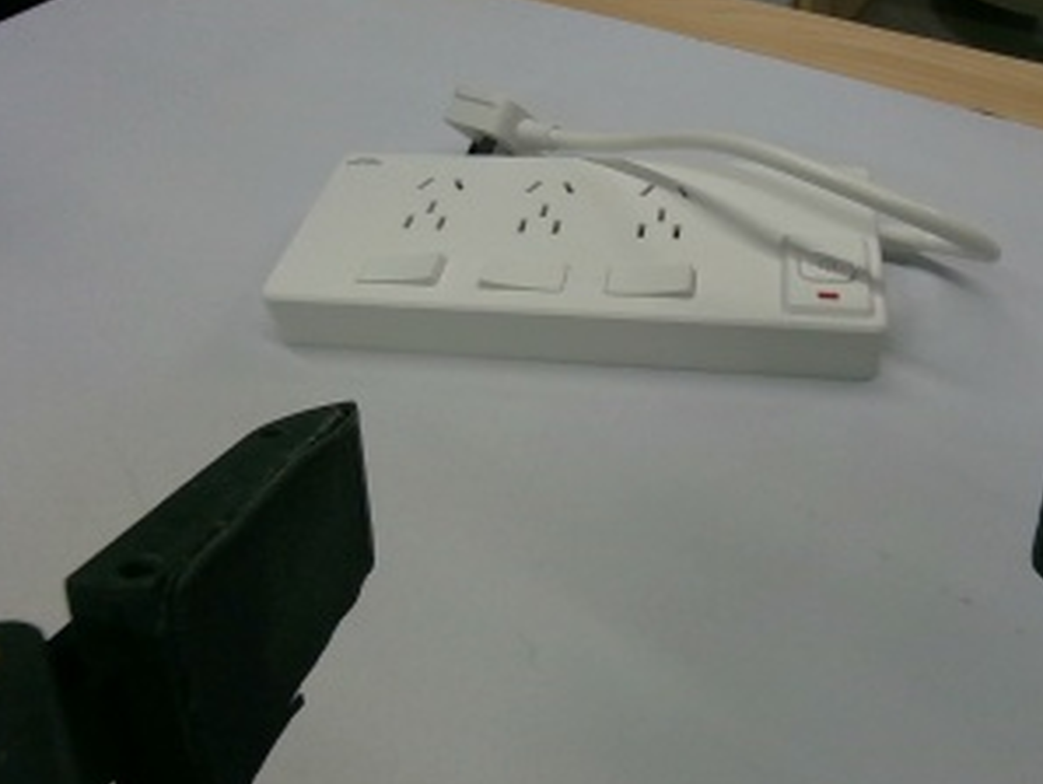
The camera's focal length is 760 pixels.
Along its longest axis, the white power strip seen at column 509, row 257 measures 21 centimetres.
The distance from the camera to the white power strip seen at column 509, row 257 is 27 centimetres.
